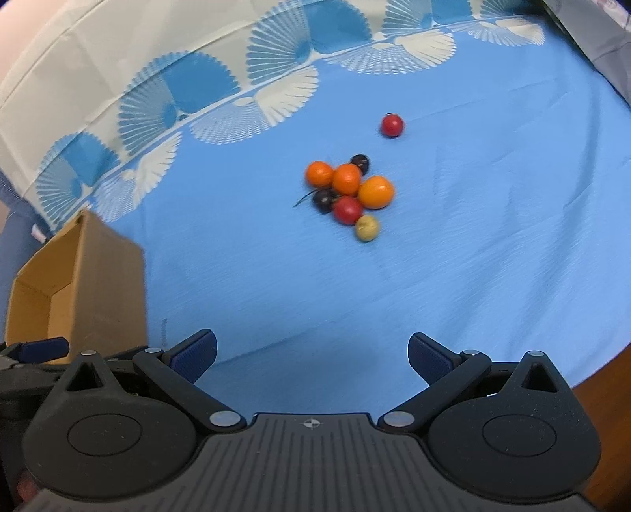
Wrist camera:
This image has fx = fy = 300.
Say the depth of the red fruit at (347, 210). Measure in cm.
30.6 cm
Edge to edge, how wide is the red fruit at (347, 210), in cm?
2.9 cm
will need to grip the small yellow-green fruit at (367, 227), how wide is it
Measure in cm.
2.7 cm
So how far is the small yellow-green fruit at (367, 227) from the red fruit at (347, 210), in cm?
3.2 cm
